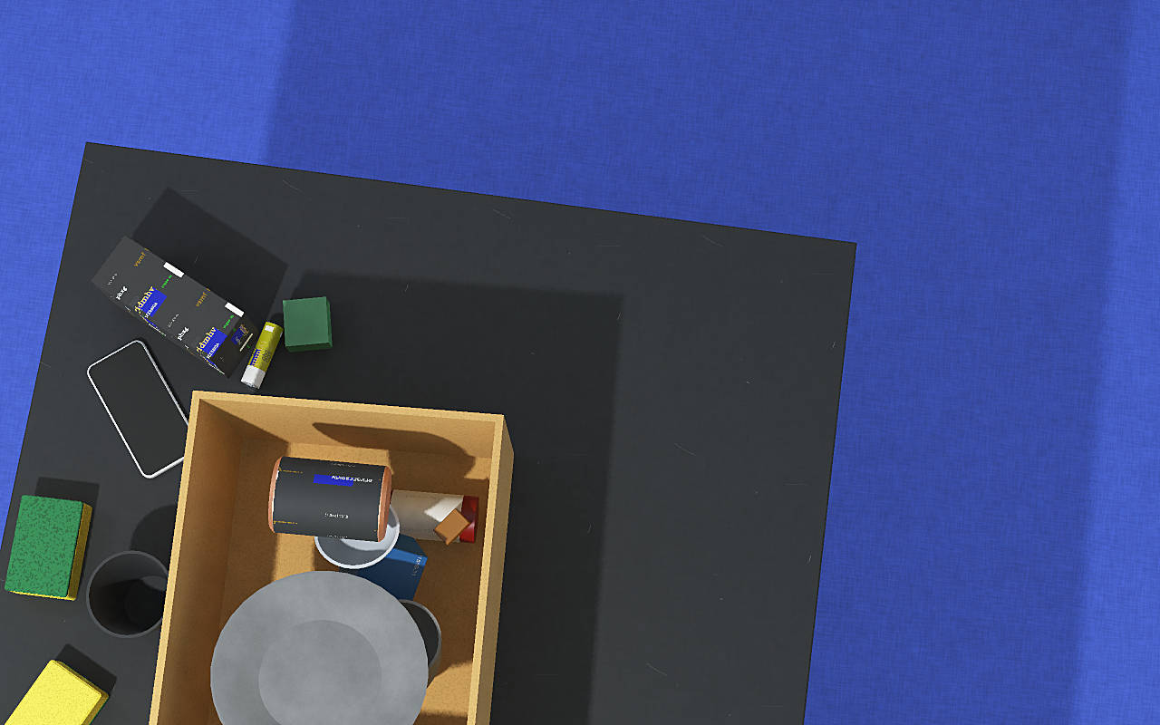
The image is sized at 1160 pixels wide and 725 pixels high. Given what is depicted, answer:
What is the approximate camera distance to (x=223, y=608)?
189.3 cm

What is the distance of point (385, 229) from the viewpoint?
1986mm

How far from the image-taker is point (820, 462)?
192.5 cm

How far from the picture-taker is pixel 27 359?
281.3 centimetres

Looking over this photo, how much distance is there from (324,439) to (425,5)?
1240 millimetres

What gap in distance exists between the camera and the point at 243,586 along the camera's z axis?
6.226 ft

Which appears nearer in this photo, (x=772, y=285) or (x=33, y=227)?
(x=772, y=285)

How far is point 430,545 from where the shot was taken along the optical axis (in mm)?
1906

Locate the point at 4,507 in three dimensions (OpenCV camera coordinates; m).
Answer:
(-0.887, 0.223, 2.762)

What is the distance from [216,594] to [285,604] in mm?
157

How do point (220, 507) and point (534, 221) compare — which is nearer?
point (220, 507)

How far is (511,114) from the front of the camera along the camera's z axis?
289.5 cm

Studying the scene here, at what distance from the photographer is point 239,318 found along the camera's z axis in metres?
1.867

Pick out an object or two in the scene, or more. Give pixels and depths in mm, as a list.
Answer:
- battery (262, 354): 1935 mm
- can (330, 498): 1702 mm

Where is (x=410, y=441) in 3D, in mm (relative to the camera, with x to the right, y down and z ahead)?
(-177, 82, 1865)

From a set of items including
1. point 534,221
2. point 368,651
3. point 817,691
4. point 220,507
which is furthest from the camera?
point 817,691

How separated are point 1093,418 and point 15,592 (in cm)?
166.0

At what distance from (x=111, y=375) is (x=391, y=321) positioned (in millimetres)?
308
